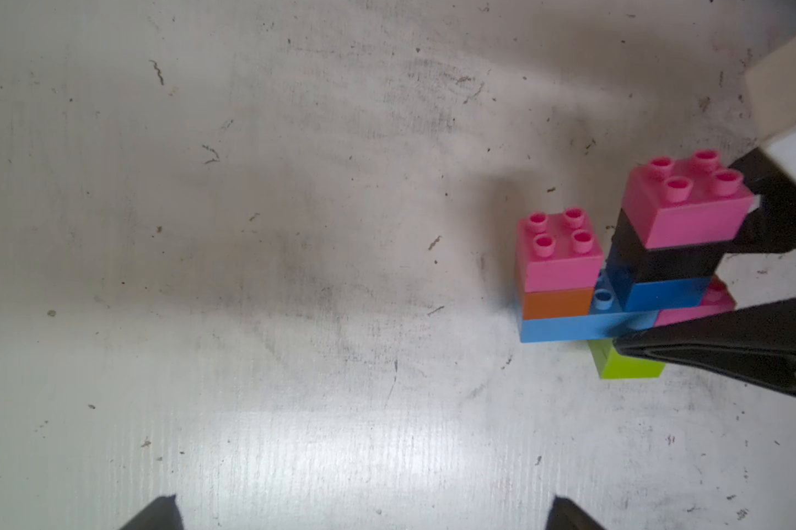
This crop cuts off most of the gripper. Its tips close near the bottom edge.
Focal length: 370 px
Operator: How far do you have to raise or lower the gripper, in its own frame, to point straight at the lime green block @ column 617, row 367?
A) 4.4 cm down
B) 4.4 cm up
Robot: A
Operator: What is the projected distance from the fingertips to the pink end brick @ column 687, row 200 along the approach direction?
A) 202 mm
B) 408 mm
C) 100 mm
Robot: C
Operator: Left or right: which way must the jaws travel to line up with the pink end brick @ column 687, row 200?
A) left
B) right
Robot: B
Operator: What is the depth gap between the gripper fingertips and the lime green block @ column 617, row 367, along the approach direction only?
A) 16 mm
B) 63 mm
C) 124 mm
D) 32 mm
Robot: C
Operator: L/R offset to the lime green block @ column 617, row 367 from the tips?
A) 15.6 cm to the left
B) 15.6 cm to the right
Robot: B
